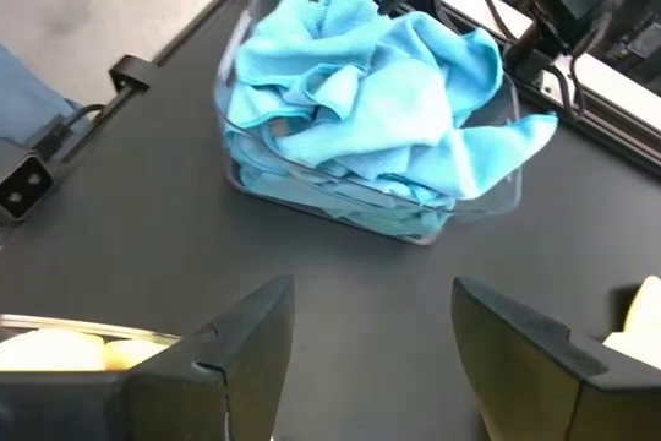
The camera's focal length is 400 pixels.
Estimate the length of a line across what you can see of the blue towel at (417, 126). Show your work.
Physical size: about 25.1 cm
Edges: (236, 75), (527, 158)
Size in pixels = sqrt((527 - 236)^2 + (158 - 75)^2) = 303 px
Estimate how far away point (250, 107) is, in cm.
31.0
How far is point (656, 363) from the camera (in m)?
0.39
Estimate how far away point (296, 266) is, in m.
0.36
